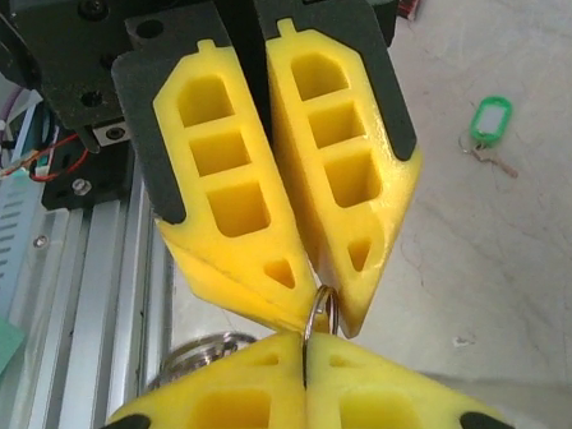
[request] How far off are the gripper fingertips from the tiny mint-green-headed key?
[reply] 309 millimetres.
